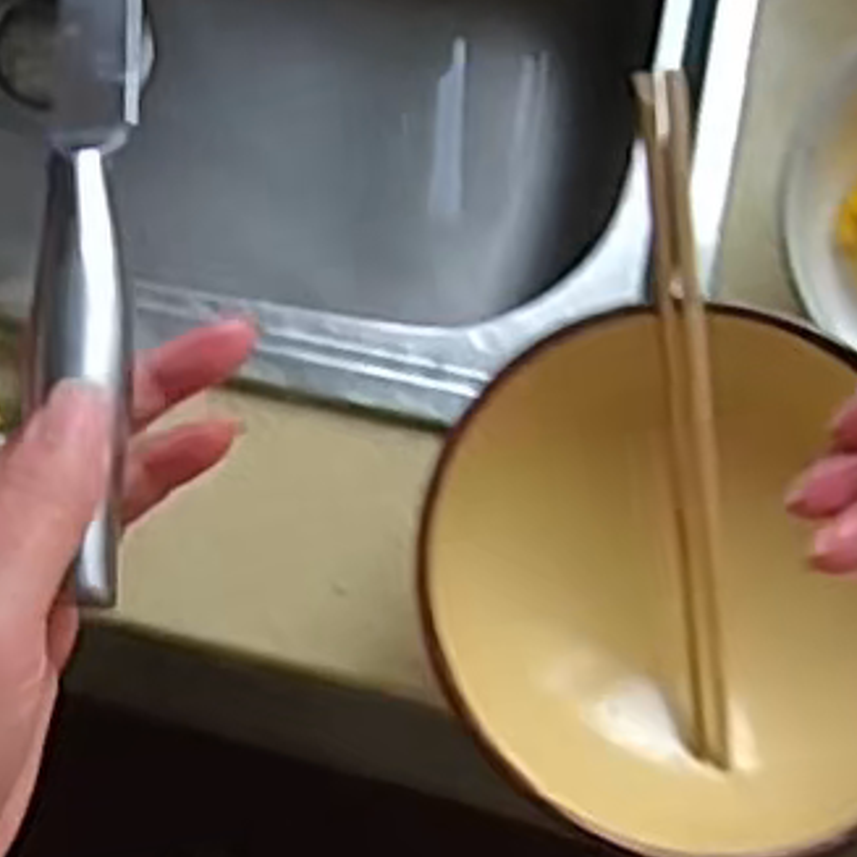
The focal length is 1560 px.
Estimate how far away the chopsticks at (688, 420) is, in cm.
52.9
